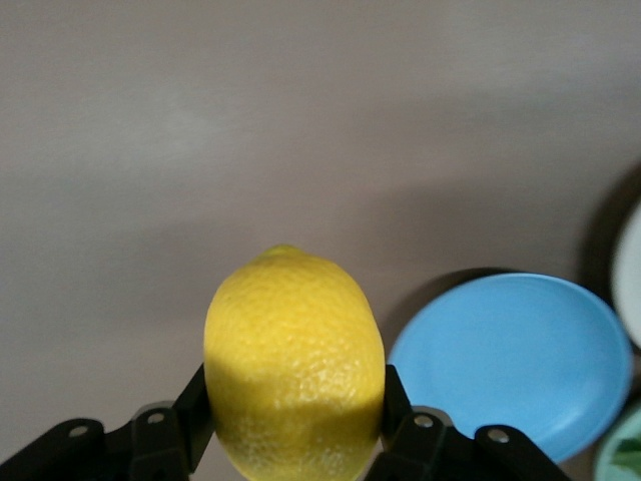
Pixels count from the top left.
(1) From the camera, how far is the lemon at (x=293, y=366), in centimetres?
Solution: 11.1
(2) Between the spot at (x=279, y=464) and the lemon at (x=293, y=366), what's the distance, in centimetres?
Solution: 2.9
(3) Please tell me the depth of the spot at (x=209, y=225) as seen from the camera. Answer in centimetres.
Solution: 32.5
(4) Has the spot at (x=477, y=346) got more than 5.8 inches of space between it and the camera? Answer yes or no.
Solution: yes
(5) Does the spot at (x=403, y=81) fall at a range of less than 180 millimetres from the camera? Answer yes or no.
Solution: no
